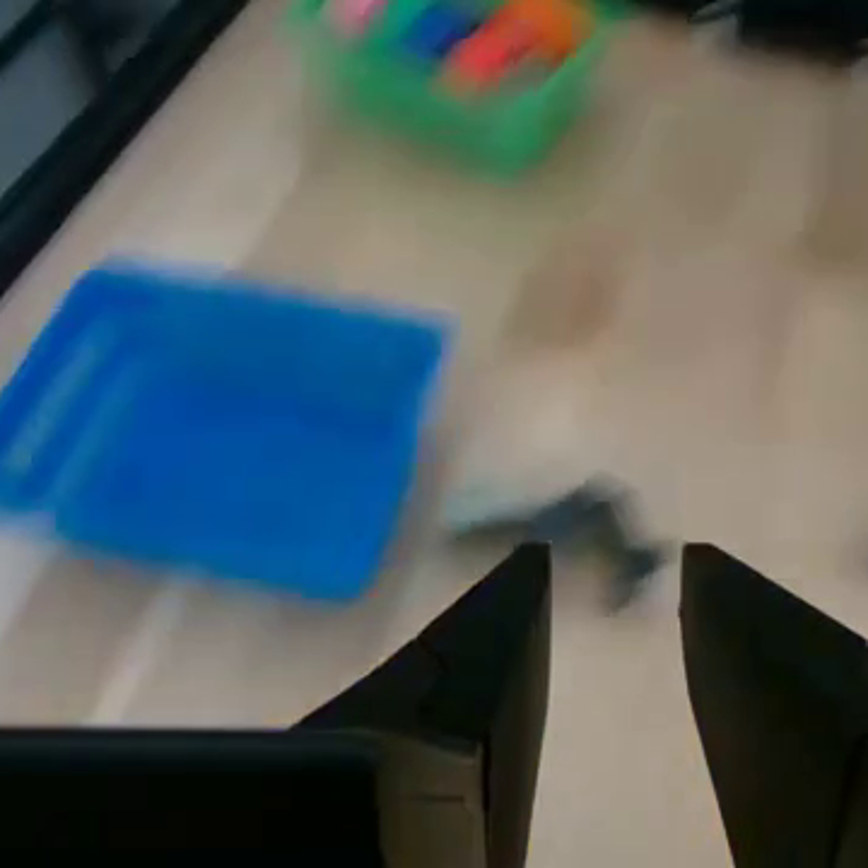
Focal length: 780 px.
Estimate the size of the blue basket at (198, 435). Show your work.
Real span ≈ 15.3 cm
Edge pixels: (10, 381), (413, 466)
Apparent span = √((413 − 10)² + (466 − 381)²) = 412 px
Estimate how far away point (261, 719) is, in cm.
28.3
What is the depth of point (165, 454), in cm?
33.4
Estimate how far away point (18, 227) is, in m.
0.380
